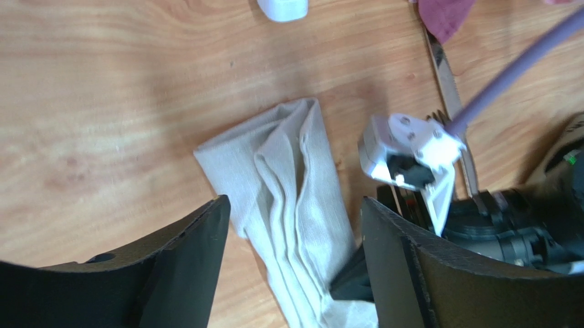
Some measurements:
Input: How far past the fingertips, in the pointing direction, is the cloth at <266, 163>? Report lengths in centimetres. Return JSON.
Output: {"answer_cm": 7}
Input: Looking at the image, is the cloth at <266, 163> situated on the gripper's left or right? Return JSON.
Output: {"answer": "left"}
